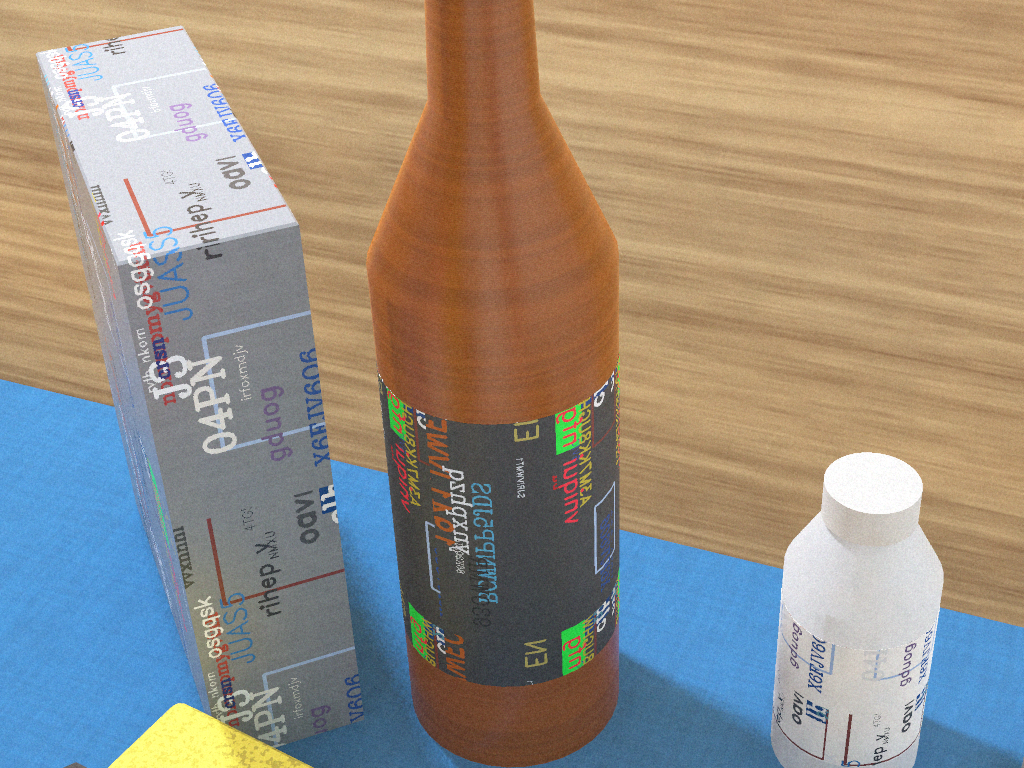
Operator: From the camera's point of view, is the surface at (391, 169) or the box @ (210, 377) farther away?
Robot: the surface at (391, 169)
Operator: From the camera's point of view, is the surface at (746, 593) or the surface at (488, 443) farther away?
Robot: the surface at (746, 593)
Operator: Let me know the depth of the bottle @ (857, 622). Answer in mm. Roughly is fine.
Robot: 512 mm
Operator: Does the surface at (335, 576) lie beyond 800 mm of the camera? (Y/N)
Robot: N
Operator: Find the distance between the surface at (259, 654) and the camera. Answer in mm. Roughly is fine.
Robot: 558 mm
